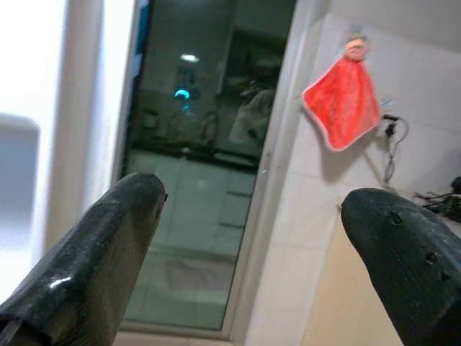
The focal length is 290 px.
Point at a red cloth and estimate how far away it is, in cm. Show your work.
Location: (345, 100)
Edge pixels: (331, 66), (368, 131)
Size in the image = sqrt((368 - 331)**2 + (131 - 66)**2) = 75 px
Real size ~ 23.8 cm
Distance from the camera = focal length * real size / size in the image = 290 * 23.8 / 75 = 92.0 cm
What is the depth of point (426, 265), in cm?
6.4
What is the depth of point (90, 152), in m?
0.270
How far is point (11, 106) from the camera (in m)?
0.255
